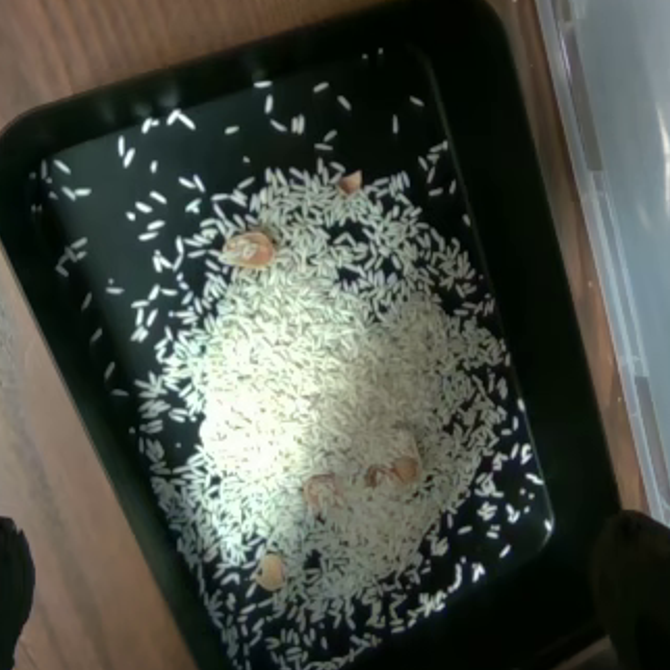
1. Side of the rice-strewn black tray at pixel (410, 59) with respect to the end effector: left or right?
right
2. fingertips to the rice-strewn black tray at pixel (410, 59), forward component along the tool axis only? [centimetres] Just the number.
22.4
